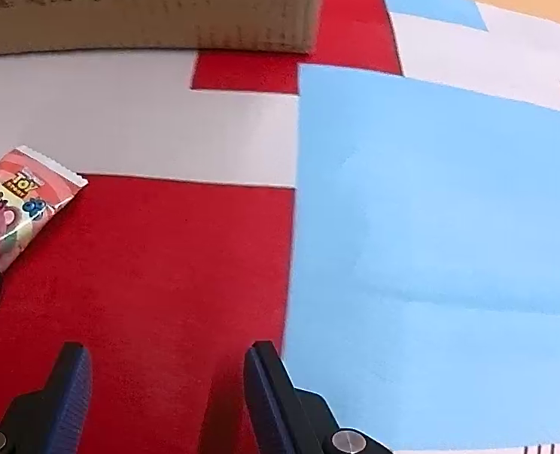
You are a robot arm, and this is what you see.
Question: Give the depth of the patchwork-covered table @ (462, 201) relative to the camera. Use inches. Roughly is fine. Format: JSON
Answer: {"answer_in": 7}

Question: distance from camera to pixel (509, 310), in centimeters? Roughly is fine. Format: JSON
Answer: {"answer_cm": 16}

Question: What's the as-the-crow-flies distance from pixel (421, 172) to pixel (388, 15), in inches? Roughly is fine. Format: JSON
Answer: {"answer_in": 4}

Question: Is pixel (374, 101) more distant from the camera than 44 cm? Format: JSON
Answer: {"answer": false}

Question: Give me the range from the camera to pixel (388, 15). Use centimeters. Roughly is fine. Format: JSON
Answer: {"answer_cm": 22}

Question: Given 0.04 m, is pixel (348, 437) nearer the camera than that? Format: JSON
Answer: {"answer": false}

